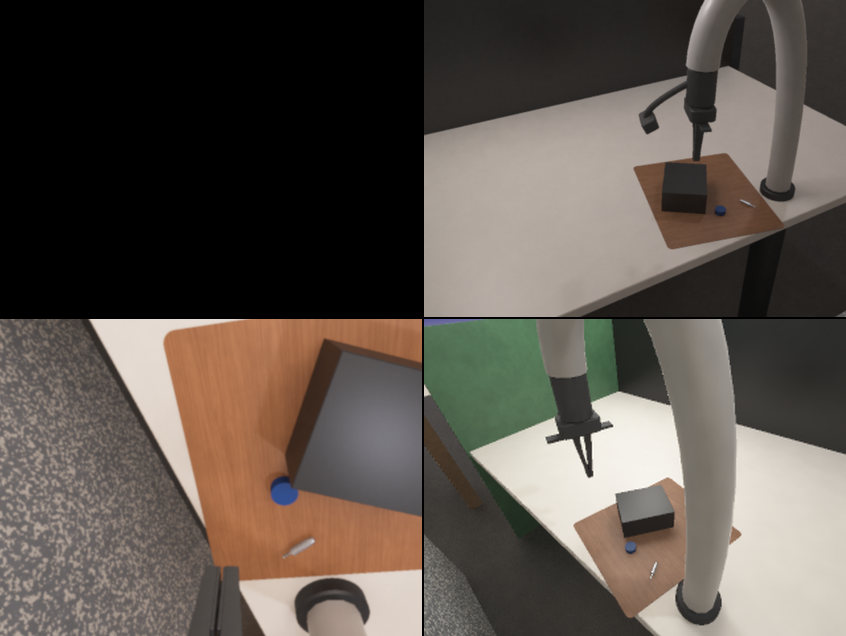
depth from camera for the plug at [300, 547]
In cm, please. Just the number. 35.5
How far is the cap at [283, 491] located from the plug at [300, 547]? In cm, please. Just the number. 8.0
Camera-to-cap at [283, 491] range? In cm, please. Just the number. 31.4
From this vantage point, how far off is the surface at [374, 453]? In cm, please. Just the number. 23.1
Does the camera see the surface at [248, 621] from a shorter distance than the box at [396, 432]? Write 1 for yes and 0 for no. 0
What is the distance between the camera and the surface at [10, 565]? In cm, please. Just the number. 49.0
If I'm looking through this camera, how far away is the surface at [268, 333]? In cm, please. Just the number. 25.3
